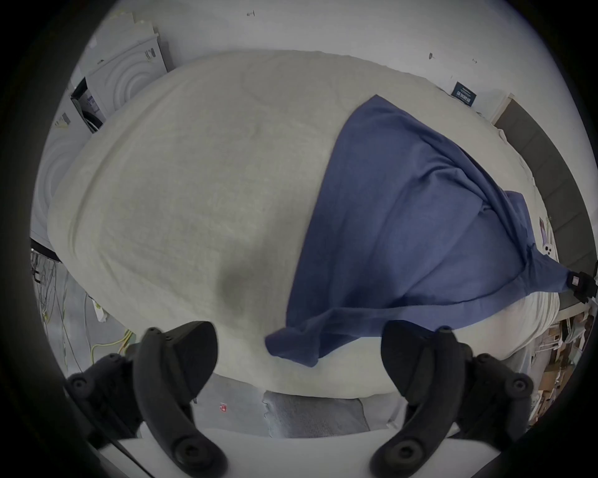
Prompt: What's the z-distance of the spot at pixel column 287, row 255 from the camera?
Response: 15.8 cm

Prompt: Work out how far the spot at pixel column 216, row 99 is from the spot at pixel column 310, row 223.
Response: 34.3 cm

Prompt: Of the spot at pixel column 160, row 149 and the spot at pixel column 310, row 223, which is a longer way from the camera?
Response: The spot at pixel column 160, row 149

Prompt: Say the depth of the spot at pixel column 345, row 114.
Response: 24.5 cm

Prompt: does the spot at pixel column 225, row 152 exceed 9 cm in distance from the camera
Response: Yep

Prompt: What is the Euclidean distance between the spot at pixel column 225, row 152 and the spot at pixel column 160, row 149?
Response: 14.1 cm

